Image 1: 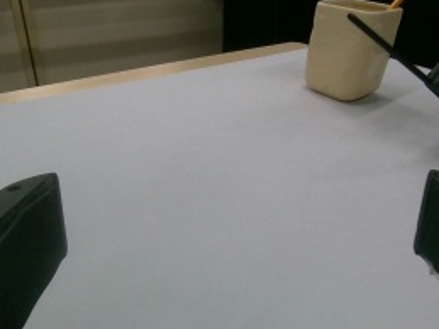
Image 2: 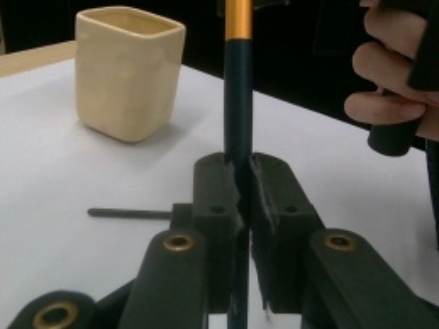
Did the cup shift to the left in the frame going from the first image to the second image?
Yes.
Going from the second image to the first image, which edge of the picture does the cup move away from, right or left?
Left.
